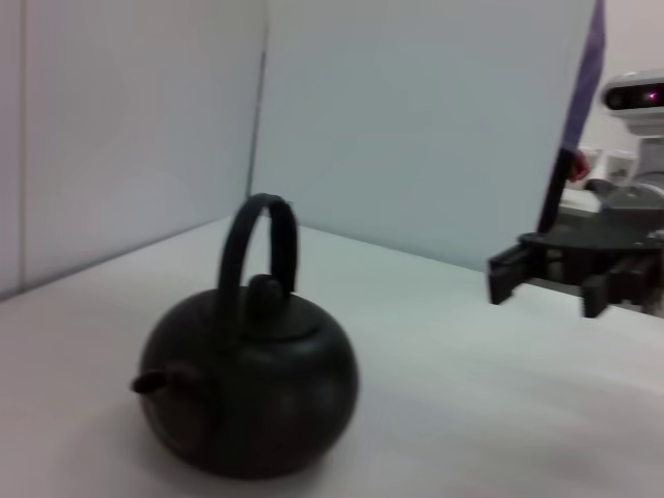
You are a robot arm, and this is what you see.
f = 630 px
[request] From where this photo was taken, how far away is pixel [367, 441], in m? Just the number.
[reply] 0.424
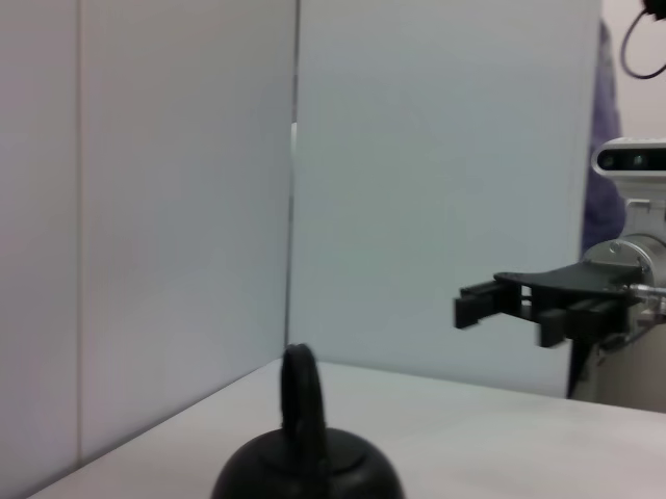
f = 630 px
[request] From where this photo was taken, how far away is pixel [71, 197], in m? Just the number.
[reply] 0.560
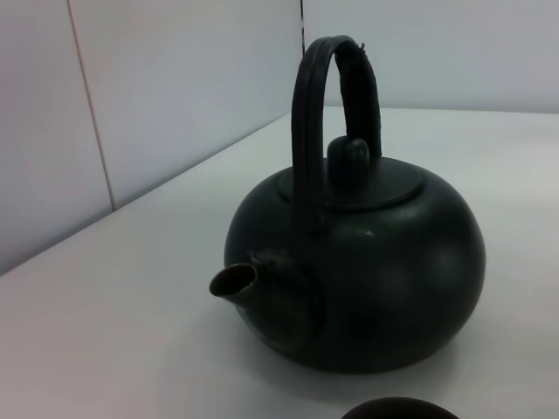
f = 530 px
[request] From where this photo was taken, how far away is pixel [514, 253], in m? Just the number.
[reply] 0.362
